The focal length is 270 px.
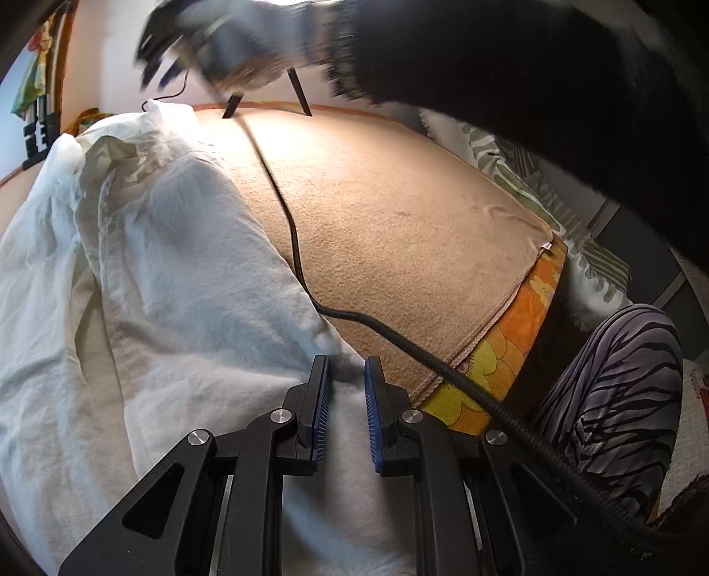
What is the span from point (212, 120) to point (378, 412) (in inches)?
18.11

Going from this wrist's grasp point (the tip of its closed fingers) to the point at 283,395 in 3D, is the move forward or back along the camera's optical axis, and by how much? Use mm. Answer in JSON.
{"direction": "back", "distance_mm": 24}

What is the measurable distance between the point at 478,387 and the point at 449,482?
11.5cm

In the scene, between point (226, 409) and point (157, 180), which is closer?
point (226, 409)

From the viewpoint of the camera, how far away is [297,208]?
223 mm

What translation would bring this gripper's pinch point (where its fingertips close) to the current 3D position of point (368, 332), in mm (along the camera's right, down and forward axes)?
(12, -12, 31)

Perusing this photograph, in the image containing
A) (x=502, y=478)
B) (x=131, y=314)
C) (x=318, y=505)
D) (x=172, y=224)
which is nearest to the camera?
(x=502, y=478)

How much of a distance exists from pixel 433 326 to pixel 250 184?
0.658 ft

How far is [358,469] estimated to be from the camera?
0.096m

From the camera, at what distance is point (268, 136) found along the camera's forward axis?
323 mm

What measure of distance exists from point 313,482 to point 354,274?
0.440 ft

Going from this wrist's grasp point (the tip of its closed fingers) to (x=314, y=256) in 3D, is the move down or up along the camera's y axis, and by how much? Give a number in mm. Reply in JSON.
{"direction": "up", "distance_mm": 61}

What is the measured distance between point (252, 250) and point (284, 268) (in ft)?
0.069

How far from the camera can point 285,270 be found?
0.473ft

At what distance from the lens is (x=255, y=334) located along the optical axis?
12.1cm

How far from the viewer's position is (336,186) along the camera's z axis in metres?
0.266

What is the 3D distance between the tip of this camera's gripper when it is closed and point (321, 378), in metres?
0.028

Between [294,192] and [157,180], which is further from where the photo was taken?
[294,192]

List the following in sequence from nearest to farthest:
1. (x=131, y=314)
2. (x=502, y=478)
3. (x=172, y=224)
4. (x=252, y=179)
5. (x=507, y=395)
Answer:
1. (x=502, y=478)
2. (x=131, y=314)
3. (x=172, y=224)
4. (x=507, y=395)
5. (x=252, y=179)

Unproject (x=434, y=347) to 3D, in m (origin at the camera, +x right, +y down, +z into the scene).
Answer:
(0.055, 0.034, 0.167)

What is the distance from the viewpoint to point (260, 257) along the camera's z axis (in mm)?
143

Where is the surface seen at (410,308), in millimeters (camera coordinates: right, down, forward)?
(43, 10, 183)

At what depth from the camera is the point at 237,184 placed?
227 mm

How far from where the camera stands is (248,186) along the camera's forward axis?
0.751 feet

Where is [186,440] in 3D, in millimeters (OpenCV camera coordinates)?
(-48, 44, 62)

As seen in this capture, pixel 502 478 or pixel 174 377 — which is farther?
pixel 174 377

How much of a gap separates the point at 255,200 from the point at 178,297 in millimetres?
126
